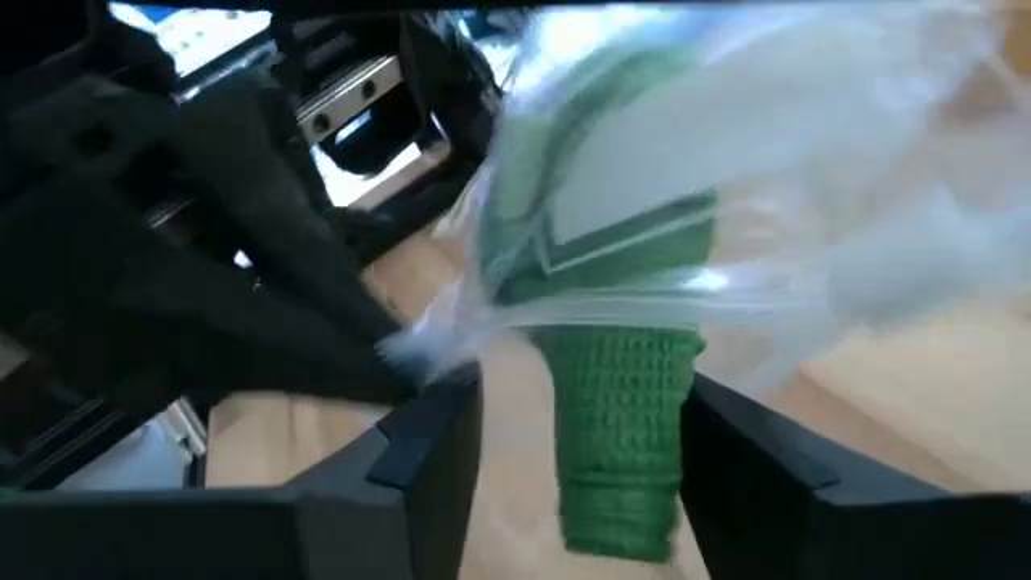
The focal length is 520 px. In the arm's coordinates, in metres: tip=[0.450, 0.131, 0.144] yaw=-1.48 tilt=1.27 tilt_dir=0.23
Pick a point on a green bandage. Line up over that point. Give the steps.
Green bandage: pixel (621, 435)
Where the gripper would land: (575, 378)
Gap right in the picture ≈ 0.010 m
Gap up in the picture ≈ -0.025 m
Picture right, in the arm's axes = (cos(yaw), sin(yaw)) = (cos(-1.48), sin(-1.48)) = (0.091, -0.996)
Picture up, in the arm's axes = (-sin(yaw), cos(yaw)) = (0.996, 0.091)
Move = gap right * picture right + gap up * picture up = 0.010 * (0.091, -0.996) + (-0.025) * (0.996, 0.091) = (-0.024, -0.012) m
Target = tip + move = (0.450, 0.131) + (-0.024, -0.012) = (0.426, 0.119) m
Distance to move = sqrt((-0.024)^2 + (-0.012)^2) = 0.027 m
Lined up before the move (within 0.02 m)? 0.027 >= 0.02, so no
